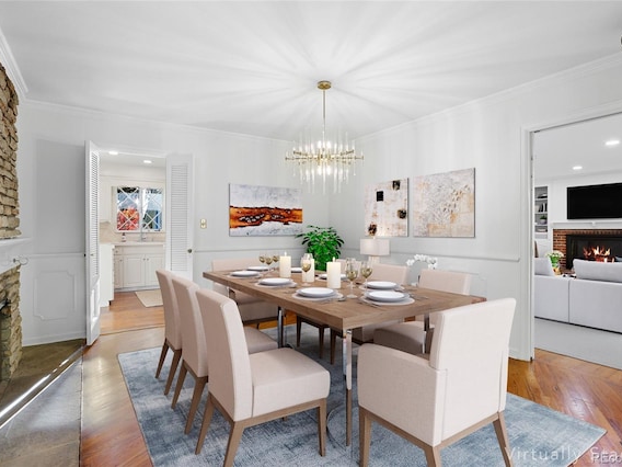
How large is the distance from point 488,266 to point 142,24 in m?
3.52

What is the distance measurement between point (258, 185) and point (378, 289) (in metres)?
3.21

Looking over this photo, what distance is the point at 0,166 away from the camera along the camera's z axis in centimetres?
283

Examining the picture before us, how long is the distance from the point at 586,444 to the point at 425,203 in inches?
108

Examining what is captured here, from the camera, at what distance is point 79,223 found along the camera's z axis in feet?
13.4

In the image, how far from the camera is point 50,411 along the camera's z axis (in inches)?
96.3

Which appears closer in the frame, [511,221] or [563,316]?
[511,221]

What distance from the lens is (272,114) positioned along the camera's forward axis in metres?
4.18

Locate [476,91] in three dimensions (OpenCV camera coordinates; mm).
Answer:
(1553, -1327, 3511)

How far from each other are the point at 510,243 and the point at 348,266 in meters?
1.94

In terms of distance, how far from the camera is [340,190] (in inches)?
224

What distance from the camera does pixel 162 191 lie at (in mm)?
7646

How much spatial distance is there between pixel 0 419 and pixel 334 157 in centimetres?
311

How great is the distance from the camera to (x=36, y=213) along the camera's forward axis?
3872 millimetres

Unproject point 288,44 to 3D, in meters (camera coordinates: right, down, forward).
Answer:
(-0.16, -1.32, 2.63)

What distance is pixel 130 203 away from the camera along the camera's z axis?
7374 millimetres

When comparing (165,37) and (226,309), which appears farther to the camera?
(165,37)

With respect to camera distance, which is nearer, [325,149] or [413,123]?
[325,149]

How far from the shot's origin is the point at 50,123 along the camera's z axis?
3919mm

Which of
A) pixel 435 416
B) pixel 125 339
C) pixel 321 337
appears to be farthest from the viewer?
pixel 125 339

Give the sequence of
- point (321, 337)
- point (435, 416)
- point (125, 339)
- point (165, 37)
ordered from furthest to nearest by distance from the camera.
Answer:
1. point (125, 339)
2. point (321, 337)
3. point (165, 37)
4. point (435, 416)

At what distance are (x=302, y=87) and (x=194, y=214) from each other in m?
2.16

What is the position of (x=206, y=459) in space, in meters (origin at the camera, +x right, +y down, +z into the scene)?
(-0.53, 1.14, 1.89)
